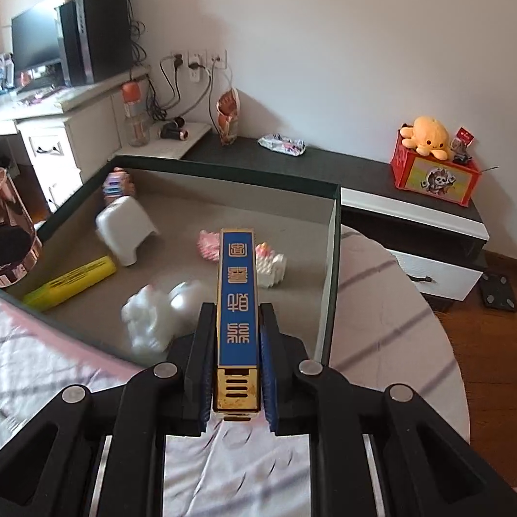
- Measure the width of the white stool-shaped toy from the image.
[A] 24 mm
[B] 51 mm
- [B] 51 mm
- The red box or the white stool-shaped toy: which one is nearer the camera?
[A] the red box
[B] the white stool-shaped toy
- [B] the white stool-shaped toy
